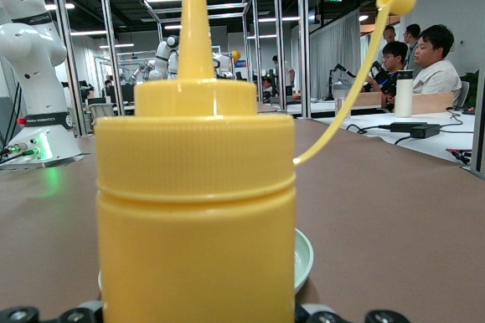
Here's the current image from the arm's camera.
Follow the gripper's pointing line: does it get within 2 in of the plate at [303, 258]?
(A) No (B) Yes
A
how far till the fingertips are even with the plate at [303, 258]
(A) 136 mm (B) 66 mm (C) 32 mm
A
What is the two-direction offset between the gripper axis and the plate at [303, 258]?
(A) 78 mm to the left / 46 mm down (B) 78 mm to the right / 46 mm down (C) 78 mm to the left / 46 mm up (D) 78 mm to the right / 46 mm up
B
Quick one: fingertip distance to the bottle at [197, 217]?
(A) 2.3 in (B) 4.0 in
B
